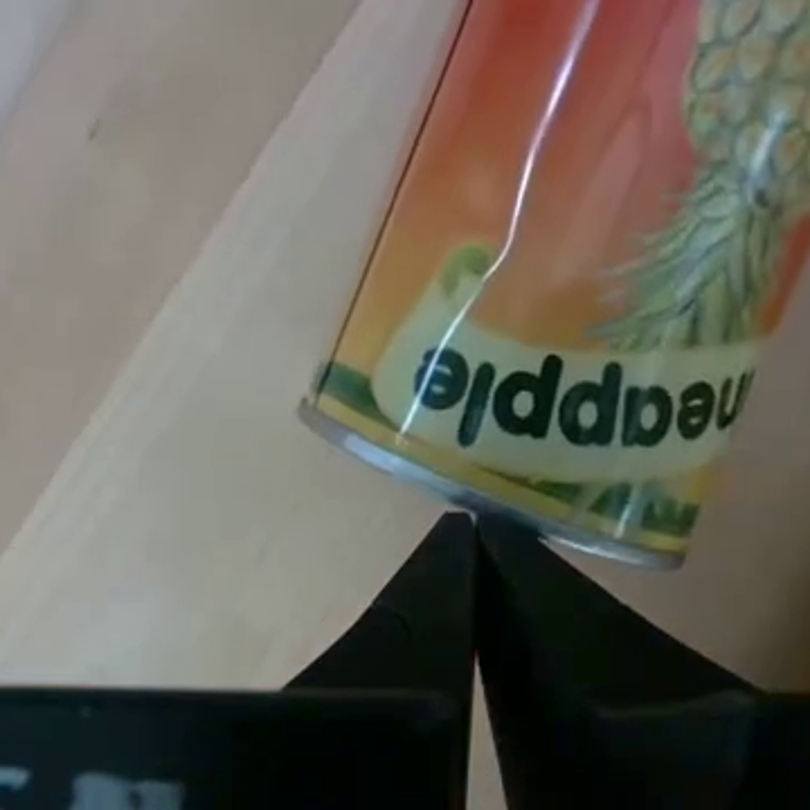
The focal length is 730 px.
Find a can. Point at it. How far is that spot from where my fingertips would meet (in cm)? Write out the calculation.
Where the fingertips would meet: at (467, 539), depth ≈ 11.0 cm
Can: at (536, 381), depth ≈ 8.9 cm
Forward = object depth - fingertip depth = 8.9 - 11.0 = -2.1 cm
Right of the fingertips ≈ 0.6 cm
Down from the fingertips ≈ -2.3 cm
Straight-line distance = √(forward² + right² + down²) = √((-2.1)² + 0.6² + (-2.3)²) = 3.2 cm
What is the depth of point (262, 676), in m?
0.16
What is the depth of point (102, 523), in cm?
15.3
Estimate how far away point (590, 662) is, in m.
0.06
